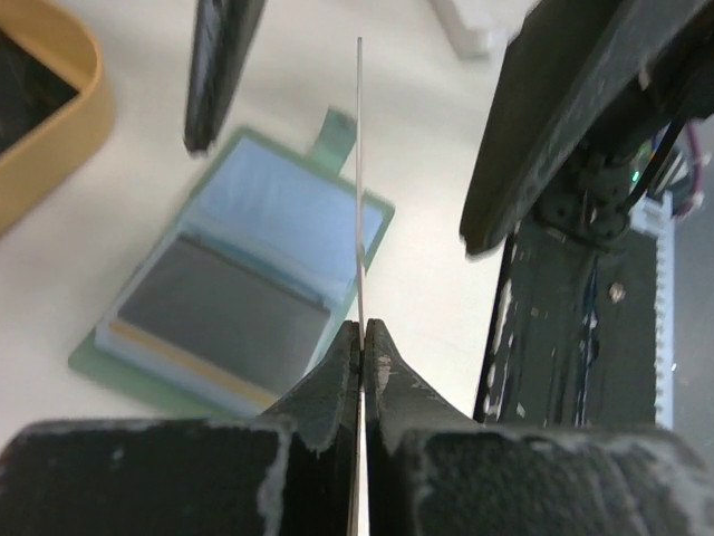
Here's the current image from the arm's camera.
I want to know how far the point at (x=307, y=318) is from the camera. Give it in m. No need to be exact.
Roughly 0.24 metres.

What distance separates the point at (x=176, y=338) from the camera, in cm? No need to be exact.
Depth: 22 centimetres.

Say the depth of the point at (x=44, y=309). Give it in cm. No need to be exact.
Maybe 22 centimetres.

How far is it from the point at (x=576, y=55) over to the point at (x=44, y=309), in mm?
233 millimetres or so.

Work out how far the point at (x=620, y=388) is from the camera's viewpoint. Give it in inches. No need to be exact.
It's about 11 inches away.

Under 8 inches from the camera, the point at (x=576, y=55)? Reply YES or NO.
YES

